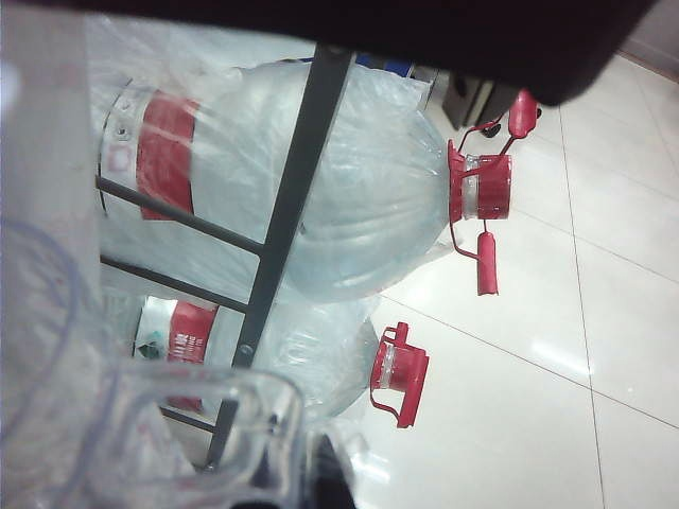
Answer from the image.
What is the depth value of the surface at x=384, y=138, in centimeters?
It's about 42.1 cm away.

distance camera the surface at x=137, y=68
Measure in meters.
Roughly 0.369 m.

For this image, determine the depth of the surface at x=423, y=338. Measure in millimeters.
It's roughly 1088 mm from the lens.

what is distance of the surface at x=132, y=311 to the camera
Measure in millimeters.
Around 655 mm.

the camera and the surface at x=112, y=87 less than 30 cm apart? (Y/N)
N

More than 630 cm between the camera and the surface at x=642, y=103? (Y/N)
N

